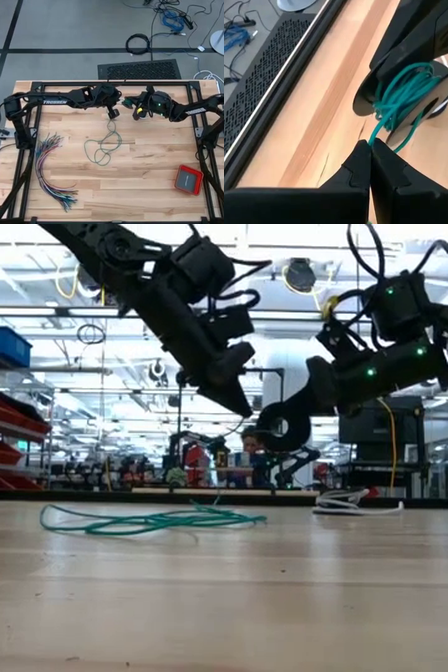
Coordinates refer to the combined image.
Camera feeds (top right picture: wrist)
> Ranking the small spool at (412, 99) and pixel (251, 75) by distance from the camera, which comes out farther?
Pixel (251, 75).
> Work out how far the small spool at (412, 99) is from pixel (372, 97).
About 2.6 centimeters.
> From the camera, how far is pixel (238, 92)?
About 59.5 centimeters.
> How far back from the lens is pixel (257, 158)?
About 27.2 centimeters.
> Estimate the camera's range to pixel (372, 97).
About 12.8 centimeters.
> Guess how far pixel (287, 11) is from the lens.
About 167.7 centimeters.
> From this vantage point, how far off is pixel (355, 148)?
About 8.9 centimeters.
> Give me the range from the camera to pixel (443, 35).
About 10.4 centimeters.
